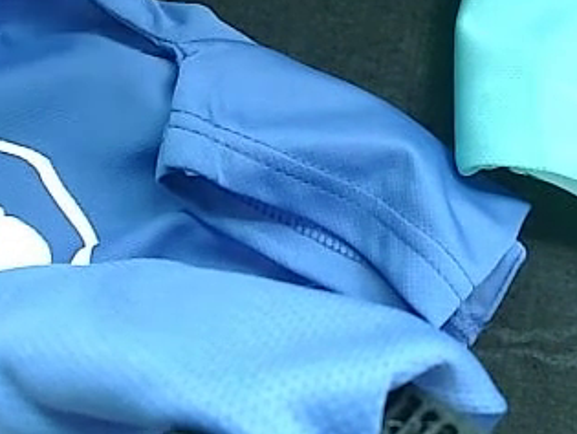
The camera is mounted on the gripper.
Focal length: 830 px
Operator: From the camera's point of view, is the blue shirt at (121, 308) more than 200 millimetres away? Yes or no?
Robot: no
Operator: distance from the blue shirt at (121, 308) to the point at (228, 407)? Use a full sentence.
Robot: The vector from the blue shirt at (121, 308) to the point at (228, 407) has a length of 27 millimetres.
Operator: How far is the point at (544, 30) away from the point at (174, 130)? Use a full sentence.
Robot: The distance separating the point at (544, 30) and the point at (174, 130) is roughly 125 millimetres.
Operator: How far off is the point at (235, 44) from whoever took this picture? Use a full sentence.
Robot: Measured from the camera, the point at (235, 44) is 276 millimetres away.
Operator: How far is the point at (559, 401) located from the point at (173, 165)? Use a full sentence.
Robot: Taking depth into account, the point at (559, 401) and the point at (173, 165) are 150 millimetres apart.
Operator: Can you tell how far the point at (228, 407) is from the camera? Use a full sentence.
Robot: The point at (228, 407) is at a depth of 109 millimetres.
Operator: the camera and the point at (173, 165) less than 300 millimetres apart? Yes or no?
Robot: yes
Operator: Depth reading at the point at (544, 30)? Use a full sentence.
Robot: Along the camera's viewing axis, the point at (544, 30) is 272 millimetres out.
